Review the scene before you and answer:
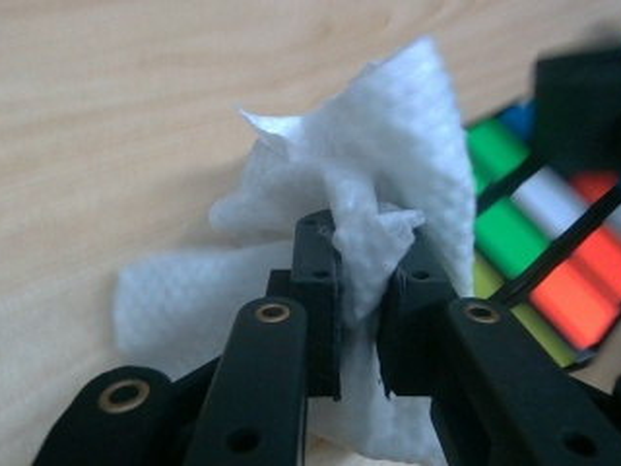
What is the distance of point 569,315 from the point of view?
0.087 metres

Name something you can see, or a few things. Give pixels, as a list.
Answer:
- crumpled white wipe (387, 146)

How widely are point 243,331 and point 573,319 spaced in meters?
0.069

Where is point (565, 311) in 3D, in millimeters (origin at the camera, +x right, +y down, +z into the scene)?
(54, 16, 87)

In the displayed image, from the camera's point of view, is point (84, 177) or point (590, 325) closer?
point (590, 325)

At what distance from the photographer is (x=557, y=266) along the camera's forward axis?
0.304ft

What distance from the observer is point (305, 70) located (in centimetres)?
19.2

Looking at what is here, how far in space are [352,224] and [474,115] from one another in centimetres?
15.8

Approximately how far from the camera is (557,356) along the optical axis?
0.284ft

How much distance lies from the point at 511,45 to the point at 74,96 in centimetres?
24.0

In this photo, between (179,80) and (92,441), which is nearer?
(92,441)

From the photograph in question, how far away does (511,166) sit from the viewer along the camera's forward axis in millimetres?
105

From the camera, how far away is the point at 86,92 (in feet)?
0.505

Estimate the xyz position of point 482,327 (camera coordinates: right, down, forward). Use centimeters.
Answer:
(2.6, 1.4, 6.4)

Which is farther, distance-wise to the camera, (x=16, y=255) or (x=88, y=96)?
(x=88, y=96)

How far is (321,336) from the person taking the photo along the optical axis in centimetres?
7.5

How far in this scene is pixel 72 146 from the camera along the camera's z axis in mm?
141

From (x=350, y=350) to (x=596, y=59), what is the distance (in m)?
0.099
